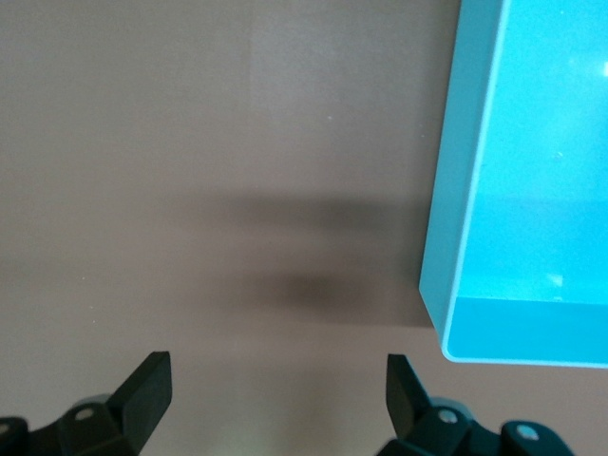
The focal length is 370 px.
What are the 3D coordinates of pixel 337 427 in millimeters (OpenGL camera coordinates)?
(37, -236, -435)

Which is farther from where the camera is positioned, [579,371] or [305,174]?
[579,371]

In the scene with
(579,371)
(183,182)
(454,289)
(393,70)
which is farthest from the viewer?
(579,371)

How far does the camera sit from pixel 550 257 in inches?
14.68

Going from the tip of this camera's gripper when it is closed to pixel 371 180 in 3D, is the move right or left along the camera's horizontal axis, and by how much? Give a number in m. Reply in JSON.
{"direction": "right", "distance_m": 0.074}

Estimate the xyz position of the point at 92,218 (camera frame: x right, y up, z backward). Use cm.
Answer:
(-21.4, 1.1, -36.5)

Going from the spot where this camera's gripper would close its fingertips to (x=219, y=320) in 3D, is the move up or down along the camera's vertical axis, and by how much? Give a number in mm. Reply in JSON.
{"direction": "down", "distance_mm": 39}

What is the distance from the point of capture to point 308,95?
33.3cm

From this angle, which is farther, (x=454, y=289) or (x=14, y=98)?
(x=14, y=98)

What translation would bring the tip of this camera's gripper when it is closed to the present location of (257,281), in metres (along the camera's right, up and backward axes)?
(-0.040, 0.005, -0.220)

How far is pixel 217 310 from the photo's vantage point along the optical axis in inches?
15.46

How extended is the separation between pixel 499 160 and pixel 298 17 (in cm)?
22.5

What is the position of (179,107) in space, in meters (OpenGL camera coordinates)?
(-0.117, 0.112, -0.336)

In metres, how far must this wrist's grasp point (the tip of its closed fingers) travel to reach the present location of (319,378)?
0.276

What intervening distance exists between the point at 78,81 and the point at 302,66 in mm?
204

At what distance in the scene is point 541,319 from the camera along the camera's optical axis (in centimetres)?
35.2

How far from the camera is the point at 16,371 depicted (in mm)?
415

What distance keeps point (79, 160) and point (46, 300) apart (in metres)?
0.161

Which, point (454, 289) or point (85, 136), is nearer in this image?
point (454, 289)

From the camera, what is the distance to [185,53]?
32.4cm

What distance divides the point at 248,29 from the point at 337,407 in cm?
40.5

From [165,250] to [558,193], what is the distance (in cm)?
39.3

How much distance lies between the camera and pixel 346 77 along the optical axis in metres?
0.329

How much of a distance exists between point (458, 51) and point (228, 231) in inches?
10.36

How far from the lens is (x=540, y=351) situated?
30.5 cm

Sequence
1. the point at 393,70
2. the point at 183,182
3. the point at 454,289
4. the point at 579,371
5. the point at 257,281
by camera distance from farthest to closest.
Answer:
the point at 579,371 → the point at 257,281 → the point at 183,182 → the point at 393,70 → the point at 454,289

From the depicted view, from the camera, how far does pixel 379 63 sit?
12.81 inches
